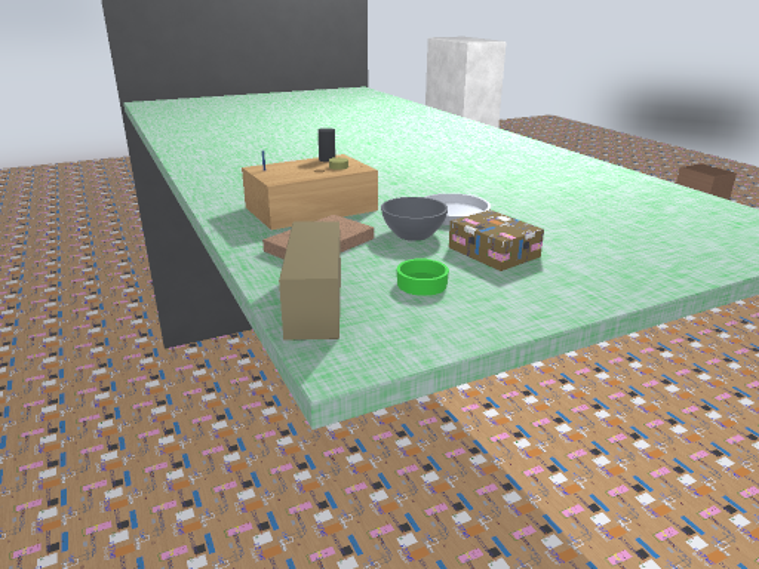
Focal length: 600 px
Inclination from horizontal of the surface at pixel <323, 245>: 0 degrees
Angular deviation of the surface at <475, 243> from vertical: 0 degrees
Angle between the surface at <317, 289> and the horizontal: 90 degrees
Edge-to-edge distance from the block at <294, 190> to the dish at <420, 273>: 9.3 inches
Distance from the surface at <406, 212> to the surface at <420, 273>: 7.2 inches
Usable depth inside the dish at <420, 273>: 0.7 inches
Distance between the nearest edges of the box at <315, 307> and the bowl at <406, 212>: 4.7 inches
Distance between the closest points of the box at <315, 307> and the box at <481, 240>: 6.6 inches
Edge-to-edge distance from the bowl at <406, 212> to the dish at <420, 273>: 3.5 inches
